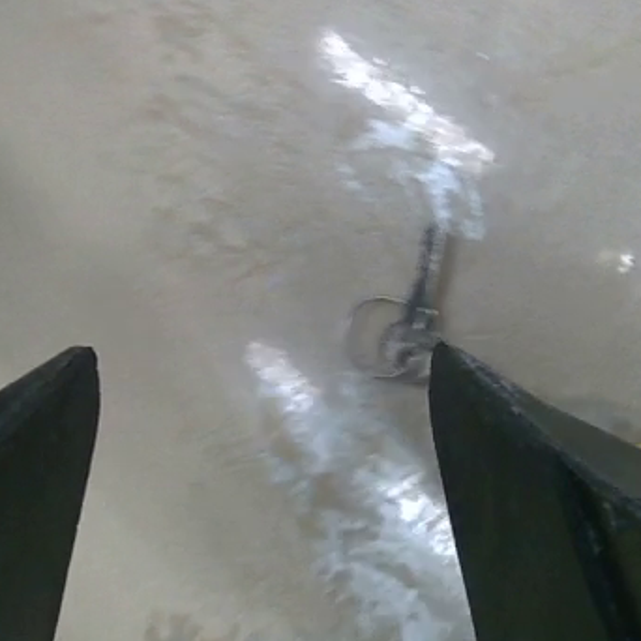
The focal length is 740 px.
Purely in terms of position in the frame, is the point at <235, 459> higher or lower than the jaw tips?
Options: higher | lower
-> lower
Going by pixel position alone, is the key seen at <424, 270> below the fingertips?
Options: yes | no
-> no
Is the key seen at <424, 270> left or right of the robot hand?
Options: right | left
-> right
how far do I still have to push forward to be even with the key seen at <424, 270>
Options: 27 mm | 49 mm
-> 49 mm
